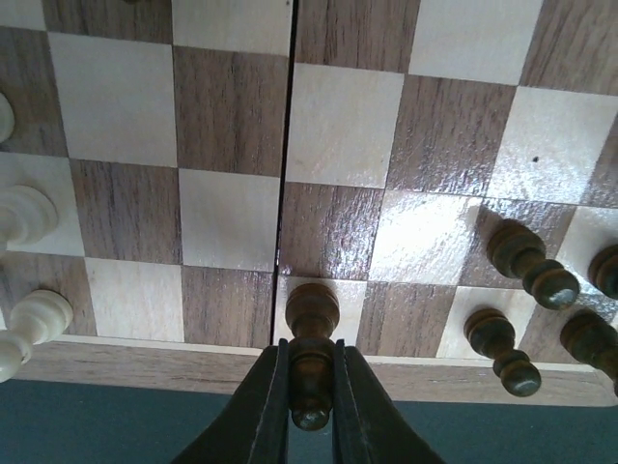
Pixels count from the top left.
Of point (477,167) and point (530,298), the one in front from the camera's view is point (477,167).
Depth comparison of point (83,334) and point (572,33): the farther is point (83,334).
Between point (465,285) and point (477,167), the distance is 3.9cm.
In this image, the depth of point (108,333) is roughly 12.7cm.
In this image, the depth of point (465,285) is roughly 12.3cm.
